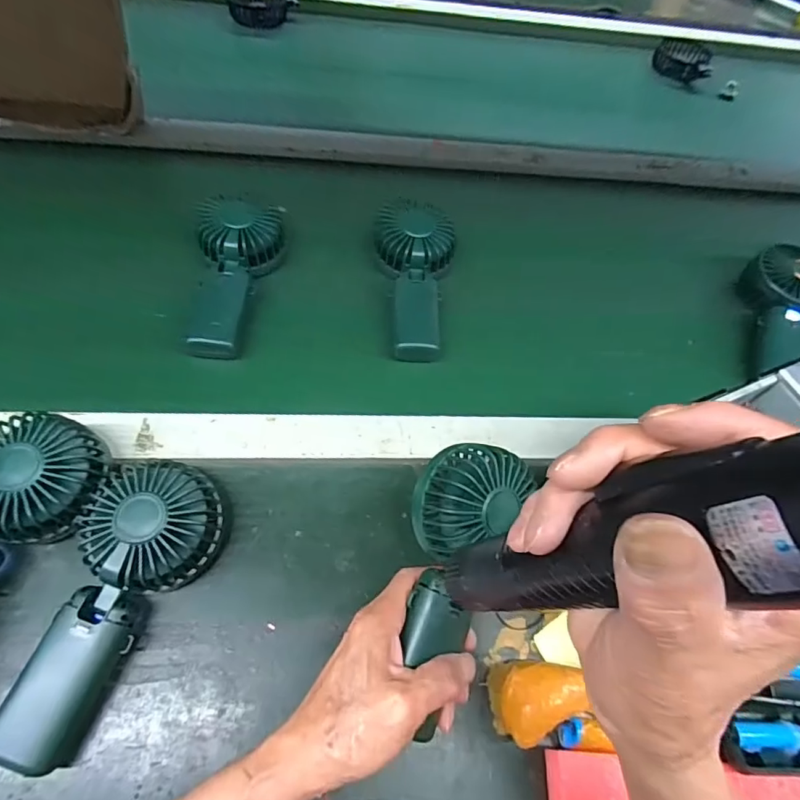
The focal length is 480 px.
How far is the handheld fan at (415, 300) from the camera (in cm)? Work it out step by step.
Edge pixels: (412, 201), (412, 362)
Physical span ≈ 15.9 cm
Apparent span = 362 - 201 = 161 px
Distance from the camera = focal length * physical span / apparent span = 480 * 15.9 / 161 = 47.4 cm
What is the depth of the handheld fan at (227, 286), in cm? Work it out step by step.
Edge pixels: (245, 198), (227, 359)
Physical span ≈ 15.2 cm
Apparent span = sqrt((245 - 227)^2 + (359 - 198)^2) = 162 px
Distance from the camera = focal length * physical span / apparent span = 480 * 15.2 / 162 = 45.0 cm
